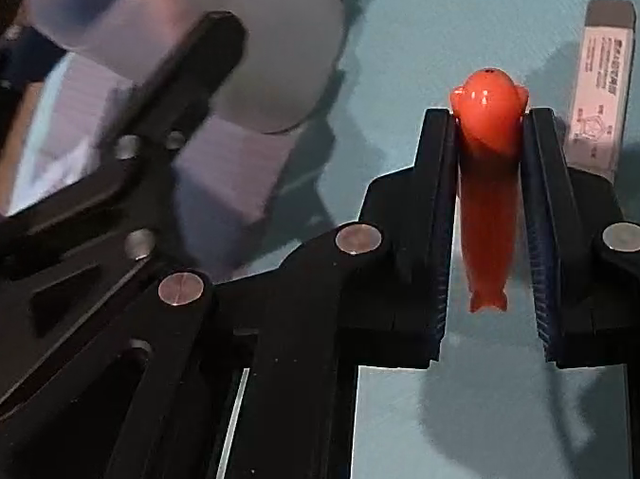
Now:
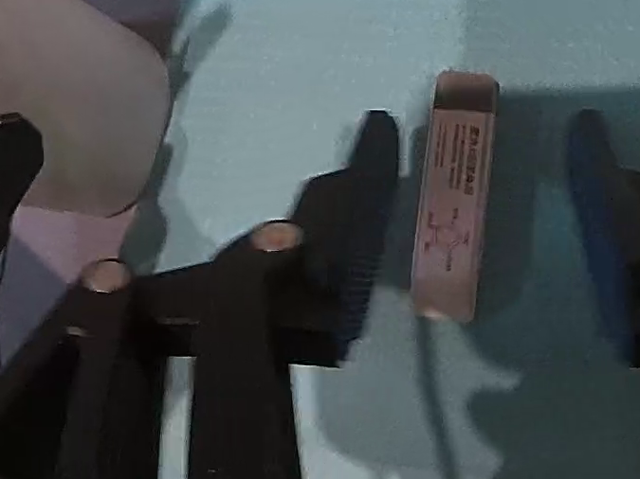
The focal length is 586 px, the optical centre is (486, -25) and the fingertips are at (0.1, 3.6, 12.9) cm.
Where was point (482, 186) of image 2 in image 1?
[622, 87]
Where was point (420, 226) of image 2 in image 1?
[571, 120]
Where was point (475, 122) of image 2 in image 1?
[619, 36]
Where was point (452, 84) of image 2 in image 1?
[600, 7]
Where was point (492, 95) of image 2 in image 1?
[632, 16]
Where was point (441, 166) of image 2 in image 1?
[590, 71]
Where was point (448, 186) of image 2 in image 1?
[595, 87]
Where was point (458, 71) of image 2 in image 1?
out of view
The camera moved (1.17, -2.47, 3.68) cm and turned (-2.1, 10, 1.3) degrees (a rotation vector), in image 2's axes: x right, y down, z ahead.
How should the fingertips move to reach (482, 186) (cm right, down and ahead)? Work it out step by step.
Match in image 1: (622, 87)
Lens distortion: small
With the camera's turn undone = (622, 87) rotated by (2.1, -10, -1.3) degrees = (519, 60)
Shift in y = 60 - 186 = -126 px
Pixels from centre = 60 - (-25) = 85 px
Depth = (focal length * move down - pixels from centre * move ahead) / shift = (586 * (-2.47) - 85 * 3.68) / (-126) = (-1447.42 - 312.8) / (-126) = -1760.22 / (-126) = 14.0 cm
Right of the camera ≈ -0.1 cm
Down from the camera ≈ 5.3 cm
Offset = (right, down, depth) - fingertips = (-0.1, 5.3, 14.0) - (0.1, 3.6, 12.9) = (-0.2, 1.7, 1.1) cm
Between the fingers? no
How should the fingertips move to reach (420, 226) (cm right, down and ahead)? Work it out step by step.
Match in image 1: (571, 120)
Lens distortion: too large to triangulate
Estimated depth ≈ 13.4 cm
Right of the camera ≈ -1.6 cm
Down from the camera ≈ 6.2 cm
Offset = (right, down, depth) - fingertips = (-1.6, 6.2, 13.4) - (0.1, 3.6, 12.9) = (-1.7, 2.6, 0.5) cm
Between the fingers? no
